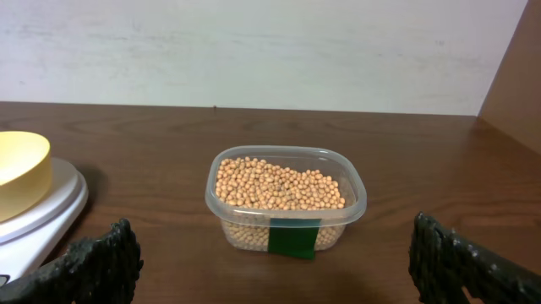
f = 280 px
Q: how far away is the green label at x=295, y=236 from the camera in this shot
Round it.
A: That's 0.26 meters.
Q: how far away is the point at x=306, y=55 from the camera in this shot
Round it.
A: That's 0.57 meters.
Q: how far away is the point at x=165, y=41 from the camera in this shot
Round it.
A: That's 0.53 meters.
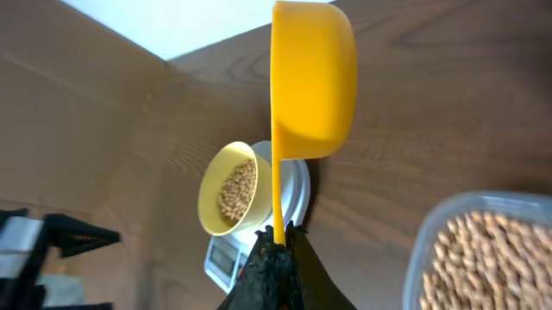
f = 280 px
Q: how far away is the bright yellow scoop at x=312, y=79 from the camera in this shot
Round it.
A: That's 0.10 meters.
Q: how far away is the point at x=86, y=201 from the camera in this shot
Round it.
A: That's 0.94 meters.
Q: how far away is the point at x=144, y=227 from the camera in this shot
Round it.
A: That's 0.67 meters.
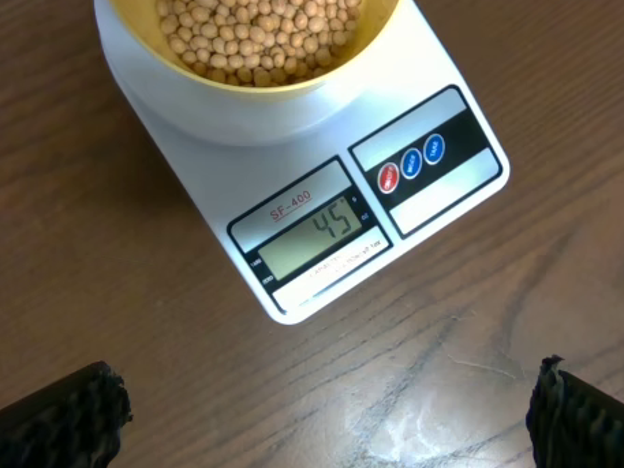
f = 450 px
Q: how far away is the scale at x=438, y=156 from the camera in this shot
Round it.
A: That's 0.23 meters.
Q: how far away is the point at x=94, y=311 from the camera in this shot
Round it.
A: That's 0.24 meters.
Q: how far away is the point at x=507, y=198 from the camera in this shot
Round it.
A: That's 0.25 meters.
